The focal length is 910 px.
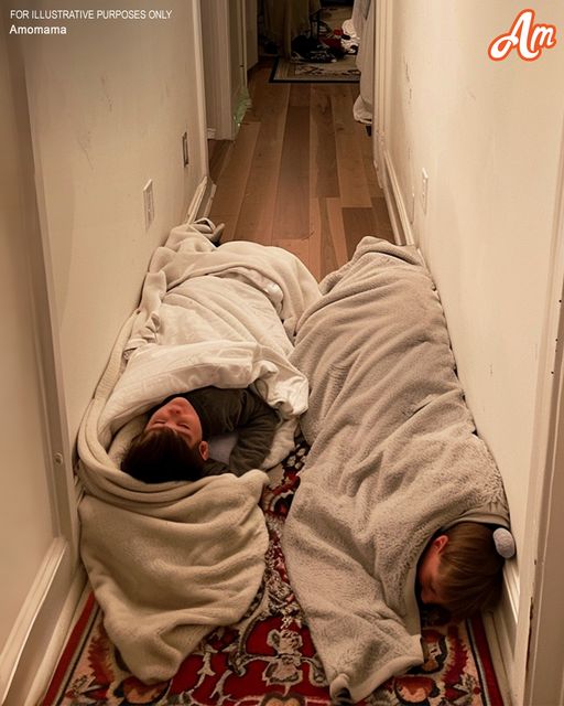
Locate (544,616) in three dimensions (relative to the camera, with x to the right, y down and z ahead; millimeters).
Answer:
(358, 358, 1242)

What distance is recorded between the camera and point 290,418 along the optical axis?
6.68ft

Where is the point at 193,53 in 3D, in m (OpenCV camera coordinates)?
(-0.32, -1.09, 3.33)

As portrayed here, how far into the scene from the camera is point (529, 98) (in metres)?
1.40

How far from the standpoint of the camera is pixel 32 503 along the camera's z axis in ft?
4.81

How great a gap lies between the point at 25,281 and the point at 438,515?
792mm

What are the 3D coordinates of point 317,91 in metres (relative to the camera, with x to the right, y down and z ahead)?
(0.22, -1.58, 5.51)

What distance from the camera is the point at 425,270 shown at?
2486 millimetres

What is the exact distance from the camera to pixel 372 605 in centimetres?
154

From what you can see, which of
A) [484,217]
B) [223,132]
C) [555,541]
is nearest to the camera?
[555,541]

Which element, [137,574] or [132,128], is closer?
[137,574]

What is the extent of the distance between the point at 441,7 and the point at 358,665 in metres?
1.66

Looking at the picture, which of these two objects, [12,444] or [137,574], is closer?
[12,444]

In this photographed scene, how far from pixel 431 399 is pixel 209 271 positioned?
33.3 inches

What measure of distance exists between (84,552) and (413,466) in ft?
2.07

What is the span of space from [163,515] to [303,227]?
6.16 feet

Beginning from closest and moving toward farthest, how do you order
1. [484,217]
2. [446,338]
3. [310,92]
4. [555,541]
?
[555,541]
[484,217]
[446,338]
[310,92]

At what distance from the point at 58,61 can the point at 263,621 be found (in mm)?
1076

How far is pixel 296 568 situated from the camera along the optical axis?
65.1 inches

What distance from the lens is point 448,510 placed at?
1.58 m

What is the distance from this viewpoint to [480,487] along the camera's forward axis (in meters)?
1.59

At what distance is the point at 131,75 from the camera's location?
91.5 inches

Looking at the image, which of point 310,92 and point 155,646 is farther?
point 310,92
